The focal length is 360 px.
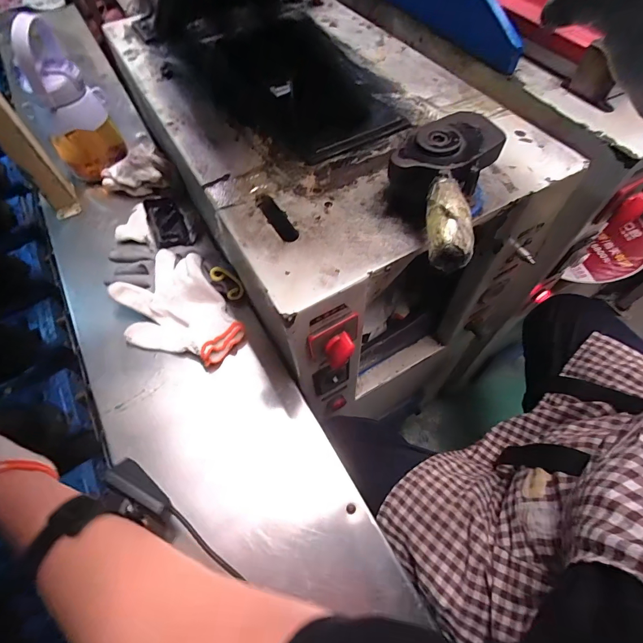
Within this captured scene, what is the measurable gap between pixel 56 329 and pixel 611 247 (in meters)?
0.995

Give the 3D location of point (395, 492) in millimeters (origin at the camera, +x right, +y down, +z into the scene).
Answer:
(105, 242, 514)

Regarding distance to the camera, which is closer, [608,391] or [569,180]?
[569,180]

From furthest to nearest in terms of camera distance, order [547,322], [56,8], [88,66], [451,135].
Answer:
1. [56,8]
2. [88,66]
3. [547,322]
4. [451,135]

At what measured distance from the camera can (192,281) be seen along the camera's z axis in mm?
506

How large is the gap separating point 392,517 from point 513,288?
1.369 feet

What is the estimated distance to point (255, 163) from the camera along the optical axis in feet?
1.455

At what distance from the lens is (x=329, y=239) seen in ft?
1.227

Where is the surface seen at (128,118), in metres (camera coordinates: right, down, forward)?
(-0.426, -0.449, 0.803)

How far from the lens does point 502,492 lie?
0.501 meters

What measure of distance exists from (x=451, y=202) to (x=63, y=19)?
1.563m

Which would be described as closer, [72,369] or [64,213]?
[72,369]

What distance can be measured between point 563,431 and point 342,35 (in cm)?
70.3

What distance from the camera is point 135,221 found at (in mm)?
601

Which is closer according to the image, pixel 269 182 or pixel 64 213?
pixel 269 182

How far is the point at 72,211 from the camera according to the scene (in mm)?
633

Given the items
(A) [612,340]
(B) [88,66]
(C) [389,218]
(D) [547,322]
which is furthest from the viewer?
(B) [88,66]

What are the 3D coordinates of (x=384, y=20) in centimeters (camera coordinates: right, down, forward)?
(11.1, -53.1, 64.0)

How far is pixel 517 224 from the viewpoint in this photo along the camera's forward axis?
45.3 cm

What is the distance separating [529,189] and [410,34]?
0.431 meters

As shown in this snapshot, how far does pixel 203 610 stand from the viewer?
24.0 cm

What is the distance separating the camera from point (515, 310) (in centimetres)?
71.8

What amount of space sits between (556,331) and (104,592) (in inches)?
34.28
